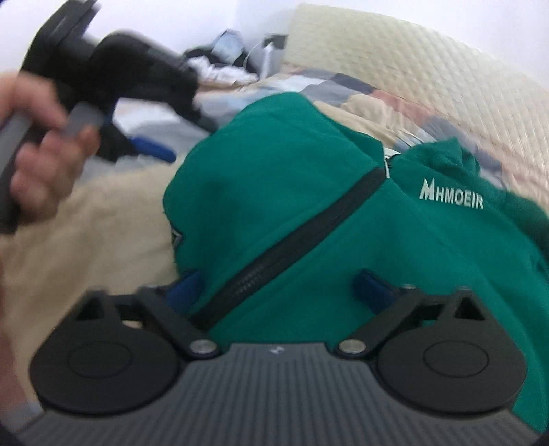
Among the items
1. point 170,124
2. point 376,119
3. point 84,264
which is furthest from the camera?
point 376,119

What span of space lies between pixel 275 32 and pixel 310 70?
52.0cm

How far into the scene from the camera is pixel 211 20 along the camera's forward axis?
114.2 centimetres

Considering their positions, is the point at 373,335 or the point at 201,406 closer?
the point at 201,406

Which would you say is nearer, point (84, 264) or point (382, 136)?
point (84, 264)

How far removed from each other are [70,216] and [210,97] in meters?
0.667

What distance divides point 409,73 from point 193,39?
1132 mm

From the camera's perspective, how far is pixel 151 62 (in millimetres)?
151

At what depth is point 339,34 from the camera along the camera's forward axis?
0.939m

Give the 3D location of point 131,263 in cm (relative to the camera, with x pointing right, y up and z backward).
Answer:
(-13.7, -4.8, -20.7)

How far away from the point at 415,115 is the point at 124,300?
0.772 metres

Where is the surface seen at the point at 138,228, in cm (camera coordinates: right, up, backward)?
(-15.1, -1.8, -24.5)

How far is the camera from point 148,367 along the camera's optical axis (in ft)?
0.144

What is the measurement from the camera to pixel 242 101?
30.93 inches

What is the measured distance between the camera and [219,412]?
0.116 feet

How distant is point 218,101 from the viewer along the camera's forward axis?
73.6 centimetres

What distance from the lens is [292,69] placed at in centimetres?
112.5

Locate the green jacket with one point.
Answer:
(309, 213)
